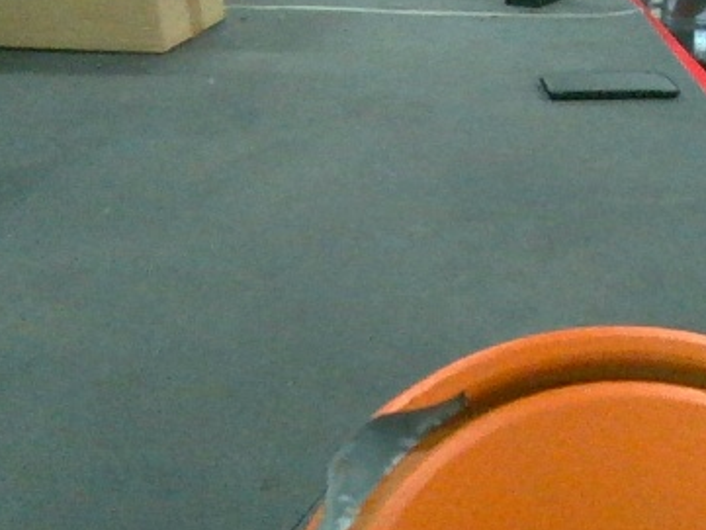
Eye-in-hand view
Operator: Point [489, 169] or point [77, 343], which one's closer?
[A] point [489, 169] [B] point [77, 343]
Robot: B
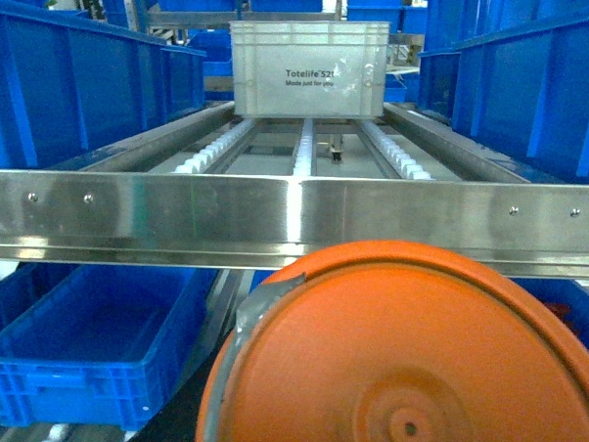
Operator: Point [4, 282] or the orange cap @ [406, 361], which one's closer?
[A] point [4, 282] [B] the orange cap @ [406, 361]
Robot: B
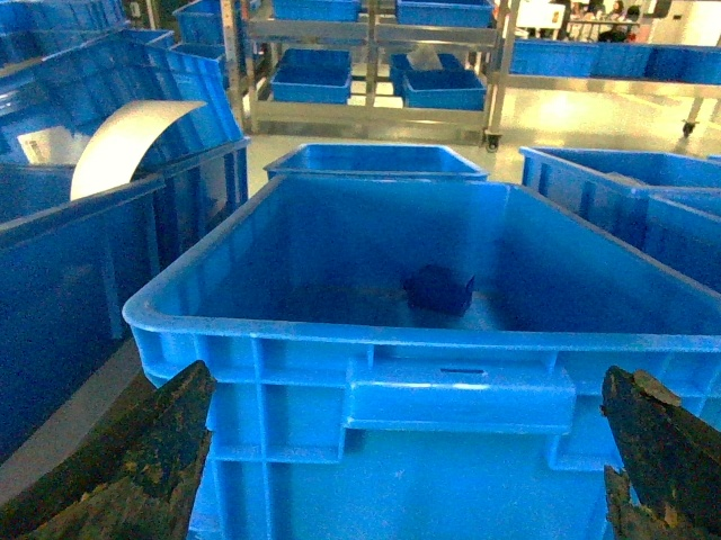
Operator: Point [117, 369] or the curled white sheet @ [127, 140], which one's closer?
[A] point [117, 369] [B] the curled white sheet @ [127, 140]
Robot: A
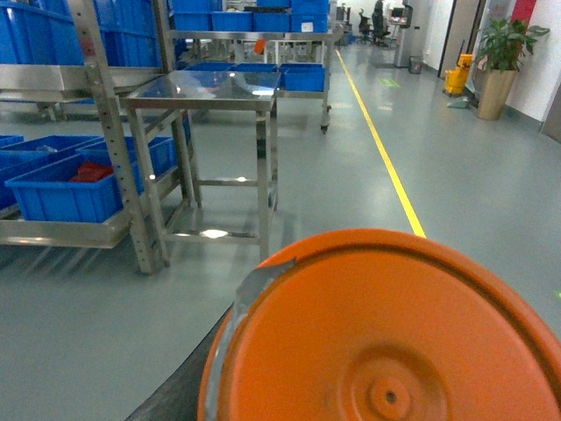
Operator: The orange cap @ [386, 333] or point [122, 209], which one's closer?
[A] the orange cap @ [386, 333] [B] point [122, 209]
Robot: A
